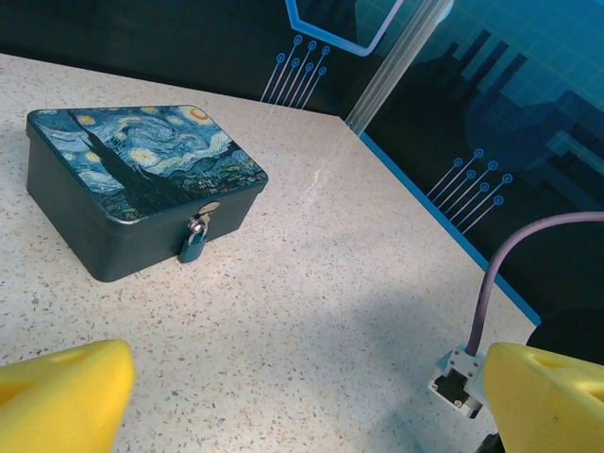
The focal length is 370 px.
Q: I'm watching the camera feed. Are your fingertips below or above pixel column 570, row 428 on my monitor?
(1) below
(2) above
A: (2) above
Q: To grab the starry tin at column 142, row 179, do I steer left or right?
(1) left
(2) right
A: (1) left
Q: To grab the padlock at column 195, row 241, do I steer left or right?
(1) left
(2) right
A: (1) left
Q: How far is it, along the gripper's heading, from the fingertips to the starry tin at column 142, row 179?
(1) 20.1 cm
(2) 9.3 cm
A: (1) 20.1 cm
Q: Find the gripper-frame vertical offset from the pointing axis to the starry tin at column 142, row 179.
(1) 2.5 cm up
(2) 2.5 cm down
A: (2) 2.5 cm down
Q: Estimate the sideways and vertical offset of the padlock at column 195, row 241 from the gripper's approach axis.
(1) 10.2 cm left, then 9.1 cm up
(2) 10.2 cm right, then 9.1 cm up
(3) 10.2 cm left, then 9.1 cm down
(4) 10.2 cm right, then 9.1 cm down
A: (3) 10.2 cm left, then 9.1 cm down
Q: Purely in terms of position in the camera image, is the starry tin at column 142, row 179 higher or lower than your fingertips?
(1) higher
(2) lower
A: (1) higher
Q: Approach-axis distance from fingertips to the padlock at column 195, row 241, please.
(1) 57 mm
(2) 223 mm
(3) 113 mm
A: (2) 223 mm
